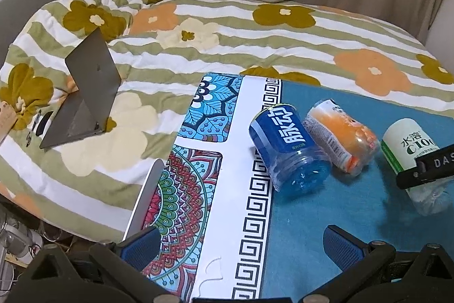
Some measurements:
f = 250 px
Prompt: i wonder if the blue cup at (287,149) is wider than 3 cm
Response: Yes

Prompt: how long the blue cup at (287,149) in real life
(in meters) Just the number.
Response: 0.103

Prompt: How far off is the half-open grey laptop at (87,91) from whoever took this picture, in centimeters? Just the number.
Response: 49.8

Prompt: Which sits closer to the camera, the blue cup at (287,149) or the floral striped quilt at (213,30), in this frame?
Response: blue cup

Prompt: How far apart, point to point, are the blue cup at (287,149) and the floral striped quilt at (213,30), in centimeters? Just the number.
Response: 84.1

